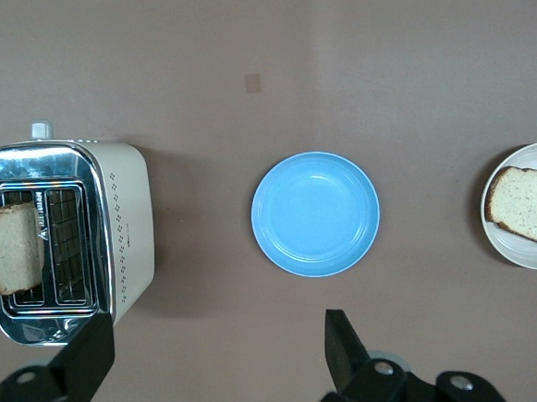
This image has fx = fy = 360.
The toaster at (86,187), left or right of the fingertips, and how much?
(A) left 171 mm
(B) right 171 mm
A
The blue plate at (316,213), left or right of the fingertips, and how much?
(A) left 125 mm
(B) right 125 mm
B
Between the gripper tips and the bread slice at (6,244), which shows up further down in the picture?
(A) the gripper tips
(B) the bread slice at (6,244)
A
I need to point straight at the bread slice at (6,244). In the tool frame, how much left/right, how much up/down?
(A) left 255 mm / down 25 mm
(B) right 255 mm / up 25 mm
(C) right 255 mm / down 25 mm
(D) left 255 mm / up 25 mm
A
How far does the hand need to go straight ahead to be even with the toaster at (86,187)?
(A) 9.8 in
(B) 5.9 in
A
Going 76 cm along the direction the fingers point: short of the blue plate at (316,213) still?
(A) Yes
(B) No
B
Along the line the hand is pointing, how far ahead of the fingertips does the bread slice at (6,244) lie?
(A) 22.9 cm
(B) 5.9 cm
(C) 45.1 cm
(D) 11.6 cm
A
